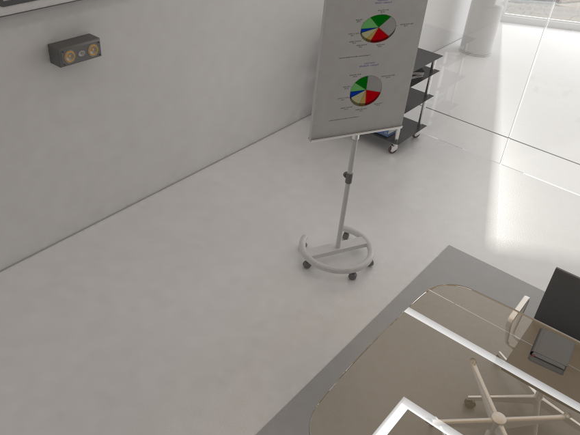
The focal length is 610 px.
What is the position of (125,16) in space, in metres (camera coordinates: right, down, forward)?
(-1.09, -1.33, 3.97)

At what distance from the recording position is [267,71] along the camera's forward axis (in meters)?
5.44

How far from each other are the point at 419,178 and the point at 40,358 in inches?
136

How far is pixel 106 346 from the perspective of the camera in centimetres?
360

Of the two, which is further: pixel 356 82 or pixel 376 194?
pixel 376 194

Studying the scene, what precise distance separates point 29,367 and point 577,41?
4.66m

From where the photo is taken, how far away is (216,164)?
17.6ft

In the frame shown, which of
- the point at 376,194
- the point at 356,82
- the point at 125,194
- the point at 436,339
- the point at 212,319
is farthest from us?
the point at 376,194

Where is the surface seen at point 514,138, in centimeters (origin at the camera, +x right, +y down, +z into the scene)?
(206, -72, 559)

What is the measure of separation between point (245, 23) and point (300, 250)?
6.47ft

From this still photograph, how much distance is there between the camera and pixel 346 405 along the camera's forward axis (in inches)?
99.5

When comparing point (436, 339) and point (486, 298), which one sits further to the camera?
point (486, 298)

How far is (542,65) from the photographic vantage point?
516 centimetres

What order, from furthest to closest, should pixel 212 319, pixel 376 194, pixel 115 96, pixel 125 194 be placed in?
pixel 376 194 > pixel 125 194 > pixel 115 96 > pixel 212 319

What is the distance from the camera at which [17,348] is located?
11.6ft

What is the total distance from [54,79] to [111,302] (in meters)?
1.45

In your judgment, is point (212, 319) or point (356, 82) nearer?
point (356, 82)

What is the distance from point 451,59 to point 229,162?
2.28 metres

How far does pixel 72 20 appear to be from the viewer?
12.1 feet

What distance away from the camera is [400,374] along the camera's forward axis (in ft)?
8.80

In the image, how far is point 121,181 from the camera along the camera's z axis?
4.59 m

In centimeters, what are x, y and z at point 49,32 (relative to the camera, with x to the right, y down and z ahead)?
(-144, -111, 359)

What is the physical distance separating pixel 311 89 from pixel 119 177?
7.88ft
